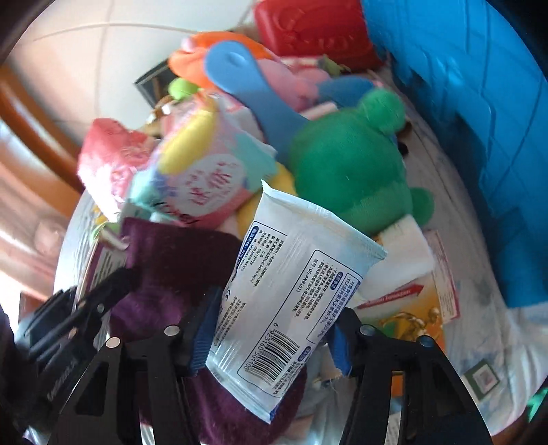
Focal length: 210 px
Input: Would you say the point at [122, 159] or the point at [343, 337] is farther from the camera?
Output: The point at [122, 159].
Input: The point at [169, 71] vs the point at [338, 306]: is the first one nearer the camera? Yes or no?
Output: No.
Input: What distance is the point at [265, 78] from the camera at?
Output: ~177 mm.
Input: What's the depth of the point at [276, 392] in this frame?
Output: ~86 mm.
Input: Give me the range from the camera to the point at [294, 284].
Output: ~91 mm.
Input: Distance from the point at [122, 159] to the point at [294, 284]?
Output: ~214 mm.
